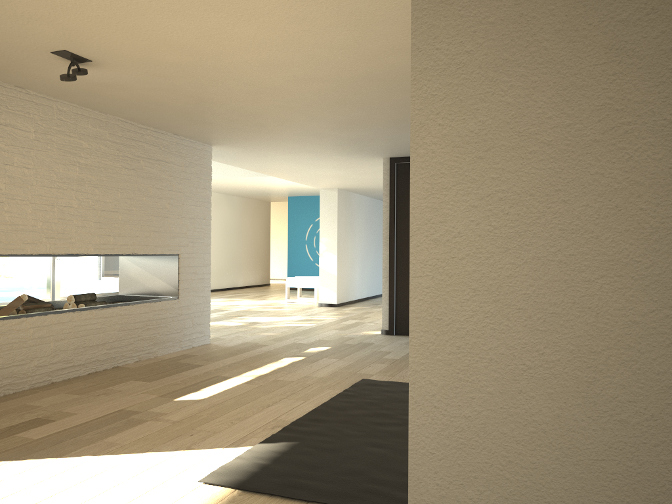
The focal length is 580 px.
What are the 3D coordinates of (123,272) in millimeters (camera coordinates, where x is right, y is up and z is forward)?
(-2016, -267, 5508)

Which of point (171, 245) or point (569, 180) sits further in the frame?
point (171, 245)

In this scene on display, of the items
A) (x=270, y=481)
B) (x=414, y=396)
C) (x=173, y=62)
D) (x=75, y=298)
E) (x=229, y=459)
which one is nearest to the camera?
(x=414, y=396)

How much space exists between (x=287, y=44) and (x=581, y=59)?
1.98m

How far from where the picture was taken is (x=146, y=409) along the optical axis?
3.34 metres

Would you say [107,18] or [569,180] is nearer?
[569,180]

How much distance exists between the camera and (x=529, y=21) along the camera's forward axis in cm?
123

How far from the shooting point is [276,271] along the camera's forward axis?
712 inches

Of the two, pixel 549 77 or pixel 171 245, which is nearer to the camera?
pixel 549 77

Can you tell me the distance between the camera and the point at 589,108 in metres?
1.19

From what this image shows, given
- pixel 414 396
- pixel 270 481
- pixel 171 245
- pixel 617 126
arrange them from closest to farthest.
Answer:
pixel 617 126, pixel 414 396, pixel 270 481, pixel 171 245

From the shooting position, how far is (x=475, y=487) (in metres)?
1.26

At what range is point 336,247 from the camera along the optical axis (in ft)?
31.3

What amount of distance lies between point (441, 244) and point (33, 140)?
344 cm

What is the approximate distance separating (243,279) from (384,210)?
8.18 metres

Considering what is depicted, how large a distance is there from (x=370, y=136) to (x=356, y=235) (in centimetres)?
527

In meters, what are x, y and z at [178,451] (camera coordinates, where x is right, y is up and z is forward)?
(-0.72, -0.94, 2.65)

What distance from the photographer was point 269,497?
2164 millimetres

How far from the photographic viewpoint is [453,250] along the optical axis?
4.22 ft

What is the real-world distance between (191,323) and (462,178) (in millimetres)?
4576

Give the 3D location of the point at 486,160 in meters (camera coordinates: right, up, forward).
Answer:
(0.33, 0.18, 1.26)

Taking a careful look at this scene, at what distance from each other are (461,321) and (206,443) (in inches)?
74.6

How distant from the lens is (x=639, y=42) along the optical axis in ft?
3.79
